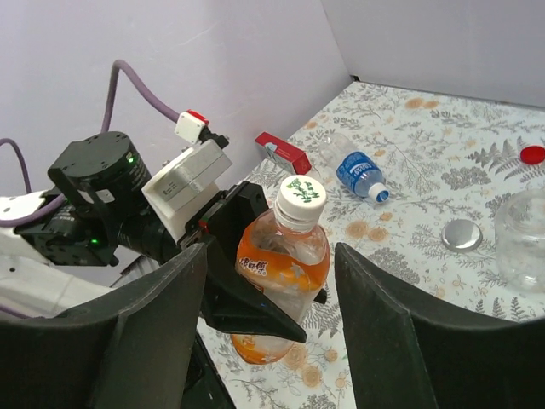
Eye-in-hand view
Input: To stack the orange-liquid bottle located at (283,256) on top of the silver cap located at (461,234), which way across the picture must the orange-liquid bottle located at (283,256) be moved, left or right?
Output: Right.
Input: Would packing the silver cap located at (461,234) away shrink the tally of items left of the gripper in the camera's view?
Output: No.
